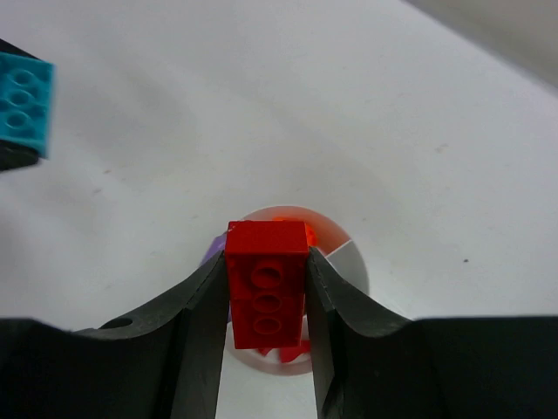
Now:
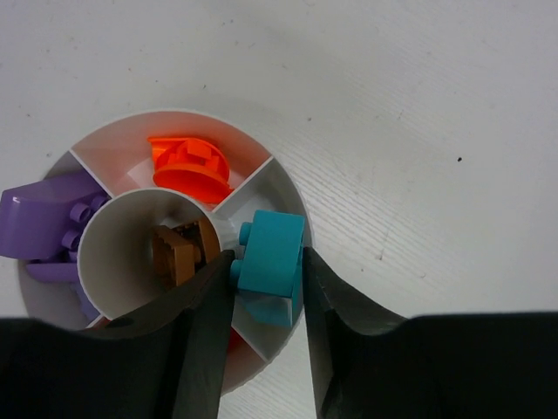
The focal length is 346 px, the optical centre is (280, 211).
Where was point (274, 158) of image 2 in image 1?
[351, 241]
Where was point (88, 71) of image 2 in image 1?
[230, 170]
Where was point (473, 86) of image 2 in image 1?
[477, 214]
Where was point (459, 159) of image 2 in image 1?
[466, 260]
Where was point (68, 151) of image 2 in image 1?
[240, 219]
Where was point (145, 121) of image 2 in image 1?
[281, 209]
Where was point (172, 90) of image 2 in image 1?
[279, 189]
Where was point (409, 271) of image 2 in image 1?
hidden
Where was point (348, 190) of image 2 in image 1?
[386, 270]
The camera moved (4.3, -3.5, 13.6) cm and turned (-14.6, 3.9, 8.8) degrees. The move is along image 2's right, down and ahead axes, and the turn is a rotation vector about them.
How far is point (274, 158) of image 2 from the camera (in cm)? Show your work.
In image 1: (351, 241)
Lens distortion: small
Corrected for the turn = (351, 241) rotated by (14.6, -3.9, -8.8) degrees = (324, 143)
Shift in x = 324 - 274 = 50 px
Pixels from centre = 324 - 280 = 44 px
Depth = (focal length × move right - pixels from centre × move ahead) / shift = (346 × 4.3 - 44 × 13.6) / 50 = (1487.8 - 598.4) / 50 = 889.4 / 50 = 17.8 cm
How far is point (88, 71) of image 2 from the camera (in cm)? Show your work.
In image 1: (230, 170)
Lens distortion: small
Corrected for the turn = (230, 170) rotated by (14.6, -3.9, -8.8) degrees = (188, 86)
Shift in x = 188 - 88 = 100 px
Pixels from centre = 188 - 280 = -92 px
Depth = (focal length × move right - pixels from centre × move ahead) / shift = (346 × 4.3 - (-92) × 13.6) / 100 = (1487.8 - (-1251.2)) / 100 = 2739 / 100 = 27.4 cm
